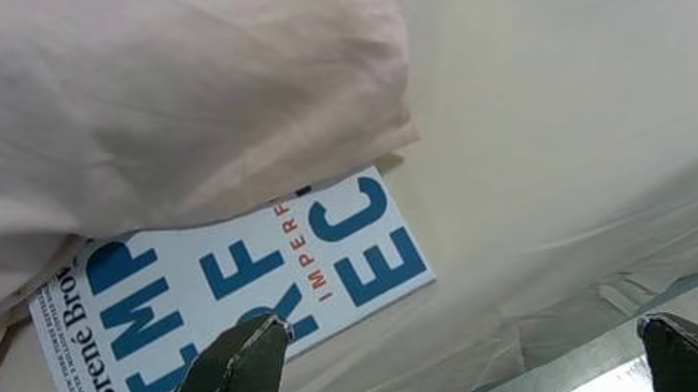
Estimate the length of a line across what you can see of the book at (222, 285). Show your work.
Real span ≈ 21.1 cm
Edges: (53, 376), (391, 195)
Apparent span = √((391 − 53)² + (376 − 195)²) = 383 px
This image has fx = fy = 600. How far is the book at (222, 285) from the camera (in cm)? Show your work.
Distance from the camera = focal length × real span / apparent span = 600 × 21.1 / 383 = 33.1 cm
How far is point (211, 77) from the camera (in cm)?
26.8
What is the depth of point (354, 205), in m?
0.342
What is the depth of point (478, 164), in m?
0.351
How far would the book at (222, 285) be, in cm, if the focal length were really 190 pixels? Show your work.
Distance from the camera = focal length × real span / apparent span = 190 × 21.1 / 383 = 10.5 cm
